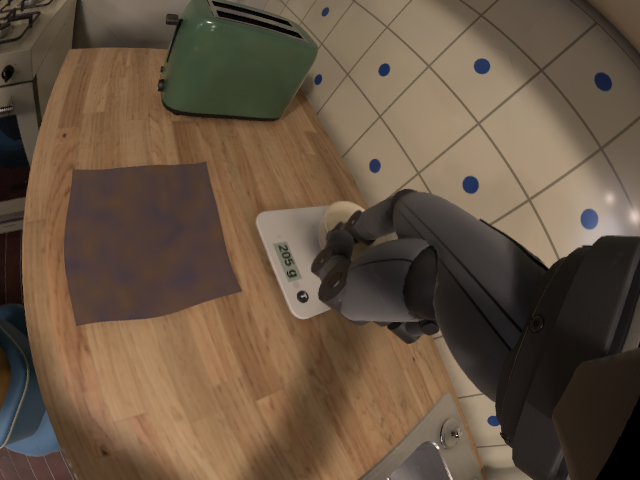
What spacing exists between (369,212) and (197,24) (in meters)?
0.388

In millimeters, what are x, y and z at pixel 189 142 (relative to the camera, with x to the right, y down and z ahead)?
(-220, -164, 412)

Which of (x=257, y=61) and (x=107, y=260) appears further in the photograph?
(x=257, y=61)

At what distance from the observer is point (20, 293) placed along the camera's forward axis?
0.662 meters

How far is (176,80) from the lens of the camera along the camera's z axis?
0.360 meters

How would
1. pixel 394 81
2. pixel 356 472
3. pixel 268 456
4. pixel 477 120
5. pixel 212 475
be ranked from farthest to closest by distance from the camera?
pixel 394 81 > pixel 477 120 > pixel 356 472 > pixel 268 456 > pixel 212 475

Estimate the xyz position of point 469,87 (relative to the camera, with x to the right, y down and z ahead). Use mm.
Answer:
(255, -261, 377)

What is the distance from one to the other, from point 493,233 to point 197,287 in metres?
0.325

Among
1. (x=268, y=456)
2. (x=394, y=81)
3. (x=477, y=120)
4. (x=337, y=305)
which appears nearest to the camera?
(x=337, y=305)

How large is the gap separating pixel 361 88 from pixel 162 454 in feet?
2.342

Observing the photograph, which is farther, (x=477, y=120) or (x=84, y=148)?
(x=477, y=120)

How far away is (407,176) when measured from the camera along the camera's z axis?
1.669ft

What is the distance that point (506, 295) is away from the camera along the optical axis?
0.053 meters

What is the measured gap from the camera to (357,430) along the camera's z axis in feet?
1.092

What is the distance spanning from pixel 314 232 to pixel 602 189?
0.464 m

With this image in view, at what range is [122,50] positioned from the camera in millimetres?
414

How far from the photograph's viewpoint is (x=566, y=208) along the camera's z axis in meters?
0.296

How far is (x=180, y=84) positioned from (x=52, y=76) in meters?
0.758

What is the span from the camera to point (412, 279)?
0.083 meters

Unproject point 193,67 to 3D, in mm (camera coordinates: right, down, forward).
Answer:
(-198, -271, 346)

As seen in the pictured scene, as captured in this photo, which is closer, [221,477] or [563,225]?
[221,477]

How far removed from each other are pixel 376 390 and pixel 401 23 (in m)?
0.690

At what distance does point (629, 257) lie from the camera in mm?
28
